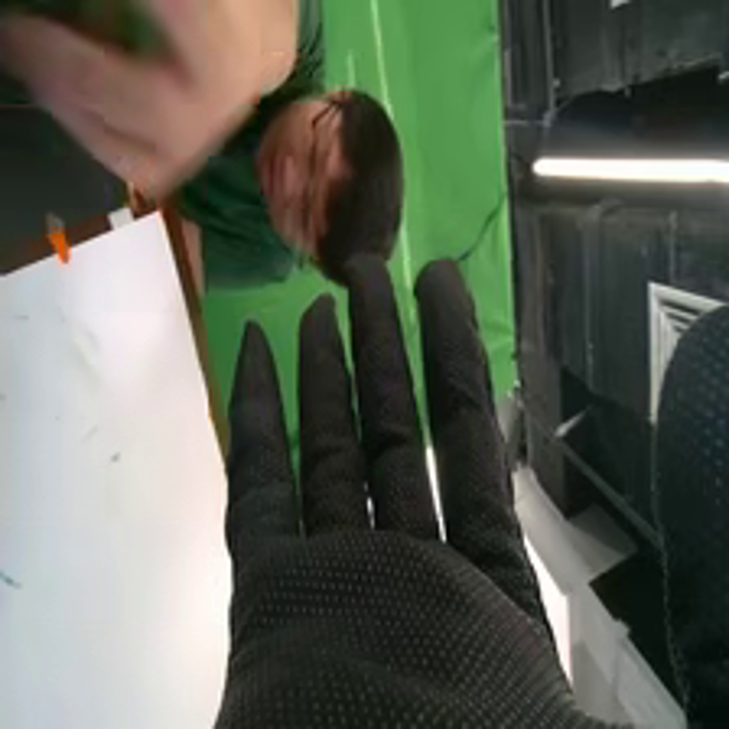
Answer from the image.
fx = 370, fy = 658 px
1. Has point column 96, row 473 got more than 0.11 m of space between it and the camera? (Y/N)
Y
2. Relative to the camera, is point column 606, row 73 nearer than point column 467, row 53? (Y/N)
N
3. What is the distance between point column 541, row 141 and point column 56, row 388, measured point to point? I need it in meters.
roughly 3.82 m
4. Judging from the image, how far is point column 606, row 73 from point column 467, row 53? I need it in meters.
roughly 1.59 m
